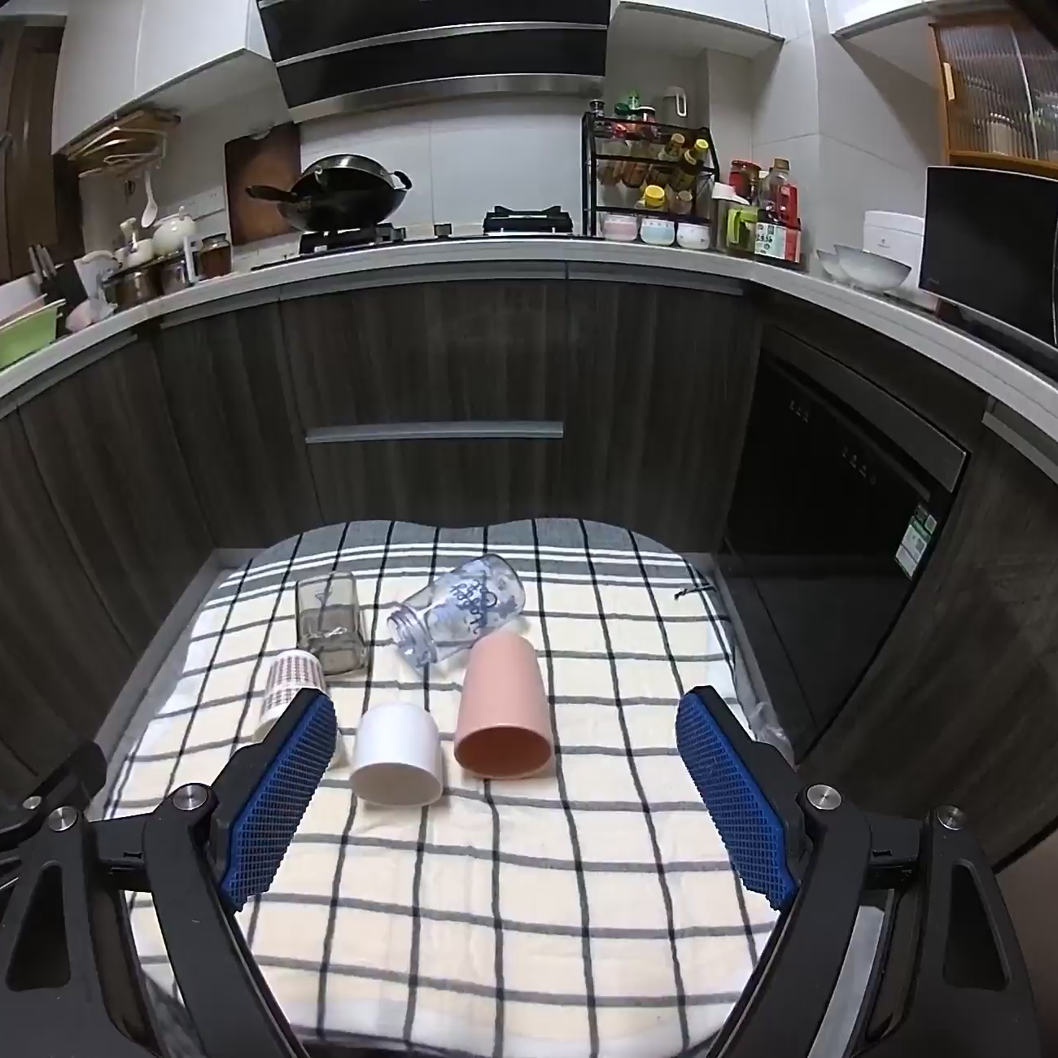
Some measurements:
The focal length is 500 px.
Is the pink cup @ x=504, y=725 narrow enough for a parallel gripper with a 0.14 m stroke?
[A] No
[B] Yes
B
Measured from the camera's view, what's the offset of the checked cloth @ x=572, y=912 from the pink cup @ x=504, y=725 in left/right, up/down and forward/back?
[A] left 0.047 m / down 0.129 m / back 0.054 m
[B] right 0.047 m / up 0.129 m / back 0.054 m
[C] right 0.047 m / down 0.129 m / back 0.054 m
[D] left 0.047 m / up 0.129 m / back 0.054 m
C
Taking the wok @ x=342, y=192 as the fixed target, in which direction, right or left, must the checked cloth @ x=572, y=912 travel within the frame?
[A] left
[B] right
A
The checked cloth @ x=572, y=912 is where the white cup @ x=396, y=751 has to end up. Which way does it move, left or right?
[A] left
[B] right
B
